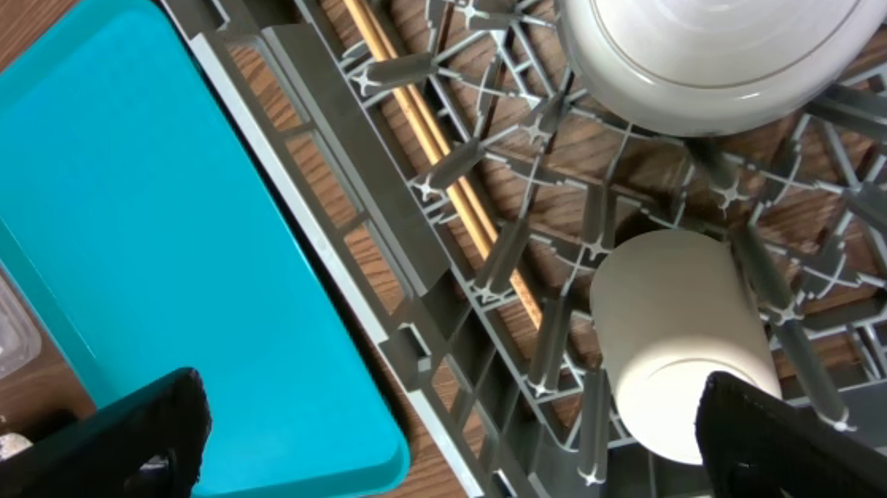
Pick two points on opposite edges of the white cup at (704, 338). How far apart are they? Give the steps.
Real span: about 6.0 cm
Opposite edges: (607, 368), (761, 322)
Span in pixels = sqrt((761 - 607)^2 + (368 - 322)^2) = 161 px
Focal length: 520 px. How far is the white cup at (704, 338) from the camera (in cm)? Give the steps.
Distance = focal length * real span / span in pixels = 520 * 6.0 / 161 = 19.4 cm
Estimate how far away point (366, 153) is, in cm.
28.3
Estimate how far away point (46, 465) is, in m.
0.061
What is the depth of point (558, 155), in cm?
28.6
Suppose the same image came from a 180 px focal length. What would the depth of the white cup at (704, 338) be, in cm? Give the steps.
Distance = focal length * real span / span in pixels = 180 * 6.0 / 161 = 6.7 cm
